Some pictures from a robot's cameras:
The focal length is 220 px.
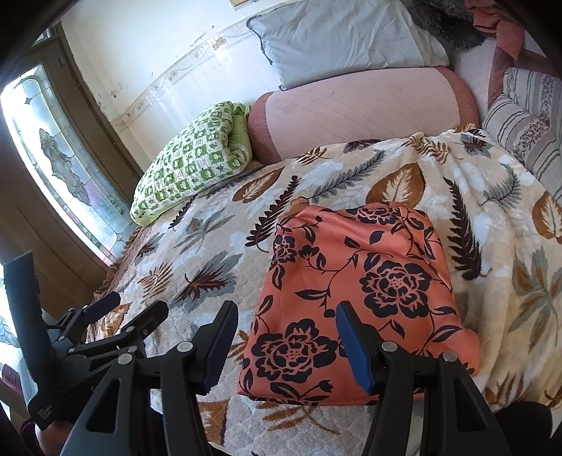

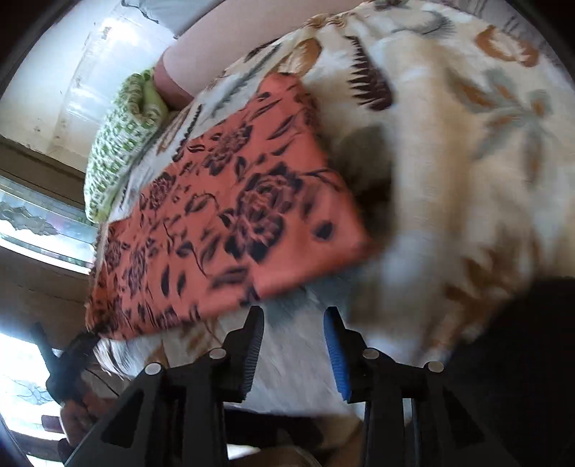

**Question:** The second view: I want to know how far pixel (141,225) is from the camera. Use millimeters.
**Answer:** about 304 mm

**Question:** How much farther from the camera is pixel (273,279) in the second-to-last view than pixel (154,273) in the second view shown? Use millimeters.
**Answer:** 52 mm

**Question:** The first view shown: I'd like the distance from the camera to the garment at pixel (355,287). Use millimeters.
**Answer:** about 224 mm

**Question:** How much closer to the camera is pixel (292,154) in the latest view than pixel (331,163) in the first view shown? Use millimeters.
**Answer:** 382 mm

